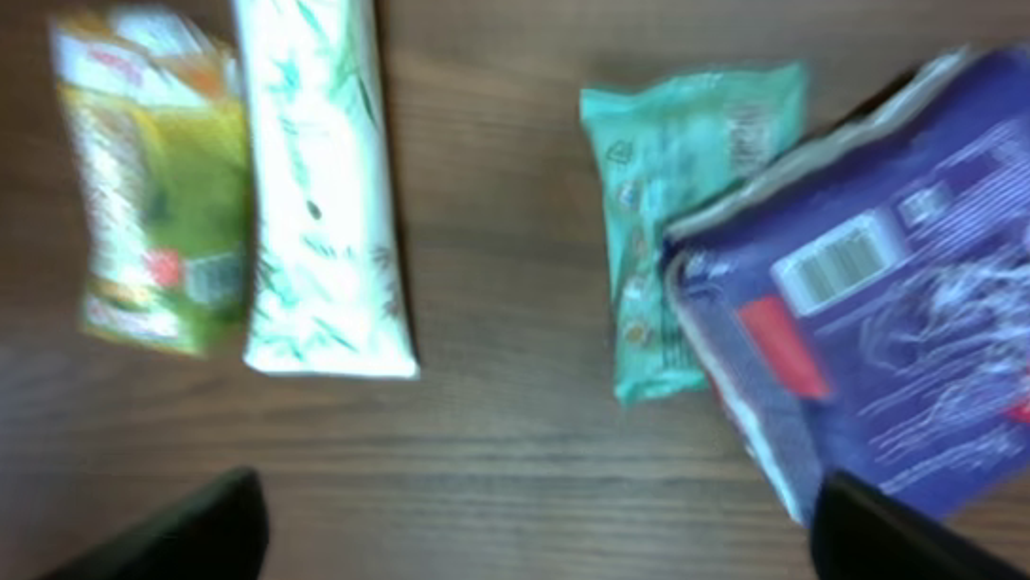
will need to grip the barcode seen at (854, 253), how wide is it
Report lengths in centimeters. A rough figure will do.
around 2 cm
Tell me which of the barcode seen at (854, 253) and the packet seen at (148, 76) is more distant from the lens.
the packet
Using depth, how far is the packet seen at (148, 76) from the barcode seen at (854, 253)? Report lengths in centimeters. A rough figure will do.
around 25 cm
